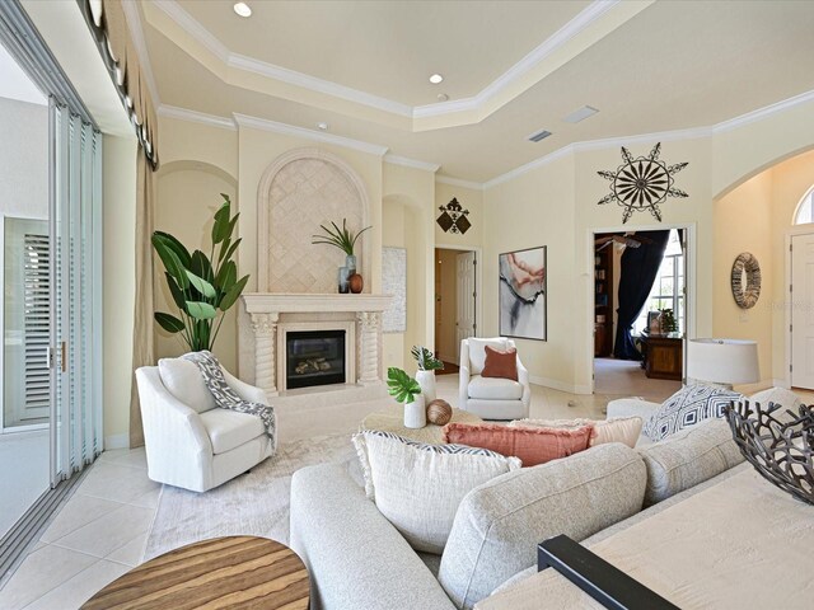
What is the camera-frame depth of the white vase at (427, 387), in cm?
285.7
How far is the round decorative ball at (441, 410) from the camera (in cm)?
274.5
